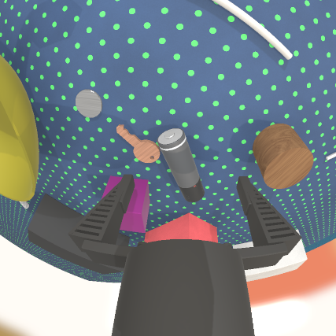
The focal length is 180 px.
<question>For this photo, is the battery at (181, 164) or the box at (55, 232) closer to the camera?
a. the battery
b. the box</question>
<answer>a</answer>
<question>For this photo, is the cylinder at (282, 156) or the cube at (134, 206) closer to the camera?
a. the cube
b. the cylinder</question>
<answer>b</answer>
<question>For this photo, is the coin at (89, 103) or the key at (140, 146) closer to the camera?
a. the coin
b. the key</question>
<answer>a</answer>
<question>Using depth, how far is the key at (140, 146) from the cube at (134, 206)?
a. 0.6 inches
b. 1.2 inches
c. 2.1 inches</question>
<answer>c</answer>
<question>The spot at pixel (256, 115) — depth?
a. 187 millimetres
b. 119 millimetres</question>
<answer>b</answer>
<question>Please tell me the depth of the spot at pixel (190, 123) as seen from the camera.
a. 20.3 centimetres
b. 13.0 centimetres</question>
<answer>b</answer>
